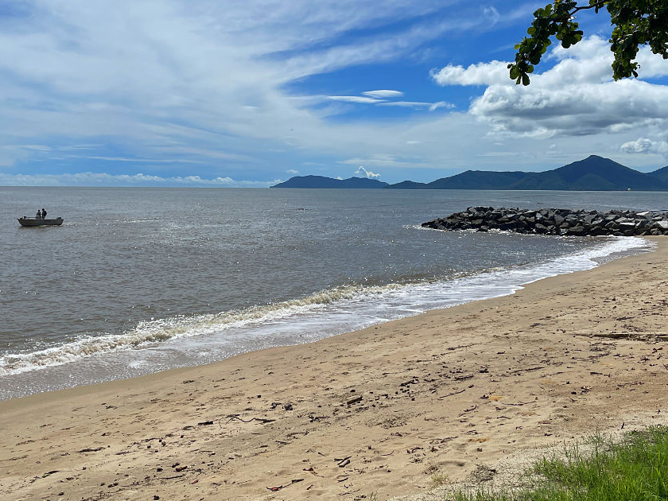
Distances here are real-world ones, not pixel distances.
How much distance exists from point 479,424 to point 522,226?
130 ft

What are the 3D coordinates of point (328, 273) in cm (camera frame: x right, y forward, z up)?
(-19, 2211, -97)

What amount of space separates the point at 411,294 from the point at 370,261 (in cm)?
850

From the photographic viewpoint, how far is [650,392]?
5.99 metres

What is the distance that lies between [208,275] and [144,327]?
8423 mm

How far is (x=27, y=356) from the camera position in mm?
11612

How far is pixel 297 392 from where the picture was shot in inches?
307

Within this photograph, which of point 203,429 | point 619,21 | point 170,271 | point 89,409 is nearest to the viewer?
point 619,21

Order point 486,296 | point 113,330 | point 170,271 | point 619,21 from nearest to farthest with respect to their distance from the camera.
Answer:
1. point 619,21
2. point 113,330
3. point 486,296
4. point 170,271

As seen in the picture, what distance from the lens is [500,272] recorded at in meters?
21.6

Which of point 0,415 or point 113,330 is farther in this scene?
point 113,330

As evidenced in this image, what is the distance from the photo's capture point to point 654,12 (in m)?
4.91

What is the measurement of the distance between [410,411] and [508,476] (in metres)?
2.32

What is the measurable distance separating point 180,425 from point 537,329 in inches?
264

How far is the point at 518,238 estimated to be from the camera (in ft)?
123

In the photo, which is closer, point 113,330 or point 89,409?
point 89,409

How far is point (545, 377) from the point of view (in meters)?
7.06

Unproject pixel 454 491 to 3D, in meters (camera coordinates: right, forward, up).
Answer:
(0.91, 3.99, -1.81)

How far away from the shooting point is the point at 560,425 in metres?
5.29

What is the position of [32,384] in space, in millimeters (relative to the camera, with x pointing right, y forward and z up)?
(-5401, 9942, -2409)

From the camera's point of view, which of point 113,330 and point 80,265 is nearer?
point 113,330

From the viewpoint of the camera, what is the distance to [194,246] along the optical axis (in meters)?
34.3

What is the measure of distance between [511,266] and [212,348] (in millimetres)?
15942
